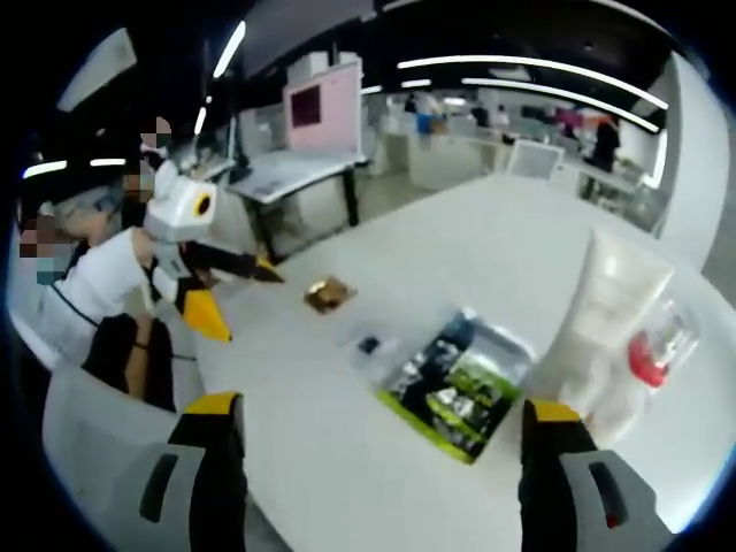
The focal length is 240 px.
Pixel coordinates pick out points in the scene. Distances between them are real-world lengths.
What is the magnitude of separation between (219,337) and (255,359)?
133 millimetres

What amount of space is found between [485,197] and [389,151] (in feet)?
9.281

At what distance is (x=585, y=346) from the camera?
11.3 cm

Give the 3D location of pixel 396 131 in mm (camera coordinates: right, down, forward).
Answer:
(163, -1955, 2619)

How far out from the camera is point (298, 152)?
0.618 metres

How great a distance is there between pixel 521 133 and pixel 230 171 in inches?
173.43

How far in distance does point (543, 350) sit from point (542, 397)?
0.113 metres

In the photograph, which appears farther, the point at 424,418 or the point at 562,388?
the point at 424,418

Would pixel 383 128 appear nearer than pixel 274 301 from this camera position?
No

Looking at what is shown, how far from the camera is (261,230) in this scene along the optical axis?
4.559 ft

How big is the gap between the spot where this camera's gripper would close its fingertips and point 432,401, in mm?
106

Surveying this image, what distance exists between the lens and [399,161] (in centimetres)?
302.3

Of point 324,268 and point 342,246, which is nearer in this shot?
point 324,268

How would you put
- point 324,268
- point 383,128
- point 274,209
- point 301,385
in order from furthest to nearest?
1. point 383,128
2. point 274,209
3. point 324,268
4. point 301,385

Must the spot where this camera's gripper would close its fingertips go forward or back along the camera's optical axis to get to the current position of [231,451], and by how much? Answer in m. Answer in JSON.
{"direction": "back", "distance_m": 0.070}

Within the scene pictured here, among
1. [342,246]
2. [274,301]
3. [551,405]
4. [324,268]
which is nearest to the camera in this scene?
[551,405]

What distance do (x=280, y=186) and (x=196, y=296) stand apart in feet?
1.098

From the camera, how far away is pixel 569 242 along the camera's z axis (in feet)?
1.417

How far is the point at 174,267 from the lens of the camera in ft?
0.534

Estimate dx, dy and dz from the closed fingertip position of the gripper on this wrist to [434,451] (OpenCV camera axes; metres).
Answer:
(0.033, 0.088, 0.048)

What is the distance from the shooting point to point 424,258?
40.5 centimetres

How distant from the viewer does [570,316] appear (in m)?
0.122

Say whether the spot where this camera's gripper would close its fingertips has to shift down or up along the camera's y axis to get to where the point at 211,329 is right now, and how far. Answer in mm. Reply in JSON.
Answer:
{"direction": "up", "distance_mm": 24}

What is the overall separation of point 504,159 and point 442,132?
777mm

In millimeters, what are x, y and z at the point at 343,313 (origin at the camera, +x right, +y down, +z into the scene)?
(-52, 35, 317)

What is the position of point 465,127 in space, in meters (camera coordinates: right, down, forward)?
(1.089, -2.129, 2.606)

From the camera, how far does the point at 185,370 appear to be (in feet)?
0.879
